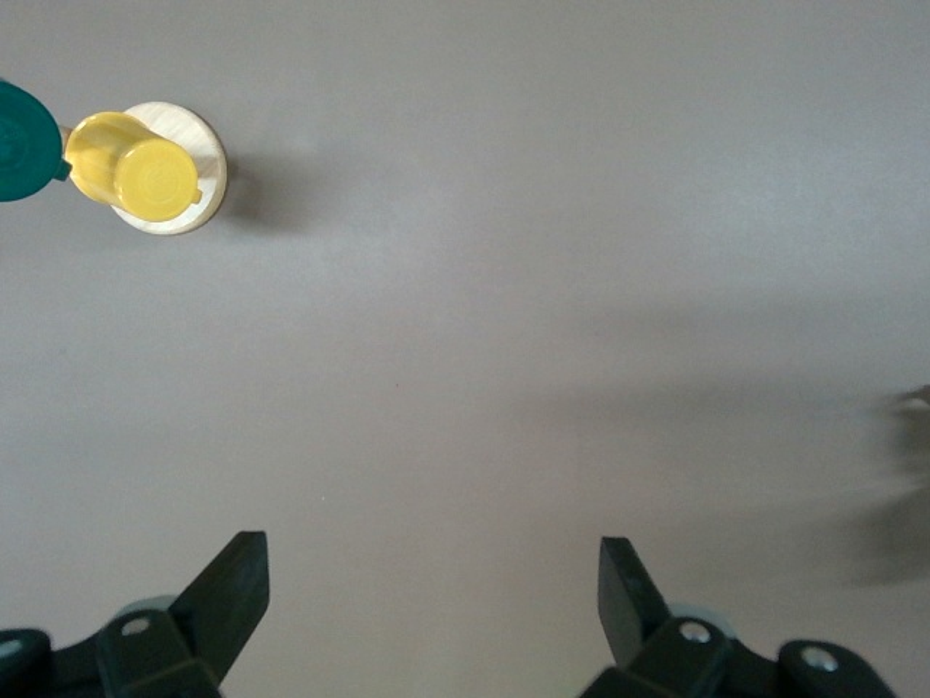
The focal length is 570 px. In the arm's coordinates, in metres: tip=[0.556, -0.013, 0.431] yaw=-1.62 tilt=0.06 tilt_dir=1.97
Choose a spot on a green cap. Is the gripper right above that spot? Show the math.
Green cap: at (31, 137)
Spot straight below the gripper: (481, 367)
Error right in the picture ≈ -0.247 m
Error up in the picture ≈ 0.172 m
Picture right, in the arm's axes = (cos(yaw), sin(yaw)) = (cos(-1.62), sin(-1.62)) = (-0.049, -0.999)
Picture up, in the arm's axes = (-sin(yaw), cos(yaw)) = (0.999, -0.049)
Move = error right * picture right + error up * picture up = -0.247 * (-0.049, -0.999) + 0.172 * (0.999, -0.049) = (0.184, 0.238) m
Target = tip + move = (0.556, -0.013) + (0.184, 0.238) = (0.740, 0.225) m
Distance to move = sqrt(0.184^2 + 0.238^2) = 0.301 m
Lined up (within 0.02 m)? 0.301 >= 0.02, so no
